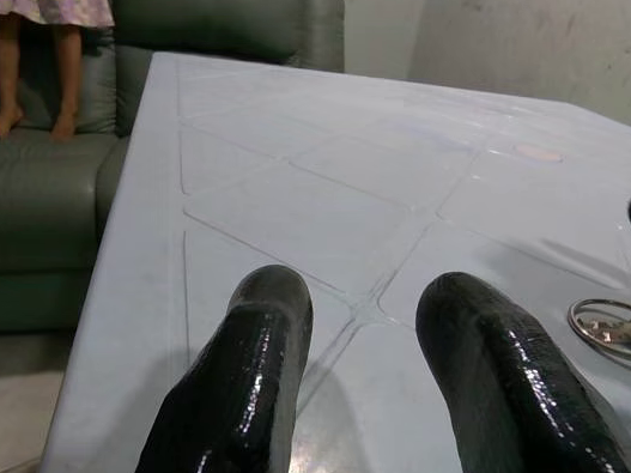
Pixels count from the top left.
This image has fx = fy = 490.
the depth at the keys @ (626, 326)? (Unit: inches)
8.1 in
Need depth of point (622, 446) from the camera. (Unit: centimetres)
5.7 cm
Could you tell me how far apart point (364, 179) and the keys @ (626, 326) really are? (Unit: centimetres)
19.2 cm
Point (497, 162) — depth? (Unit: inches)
17.8 in
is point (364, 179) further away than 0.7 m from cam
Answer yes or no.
No
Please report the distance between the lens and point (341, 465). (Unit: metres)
0.127 m
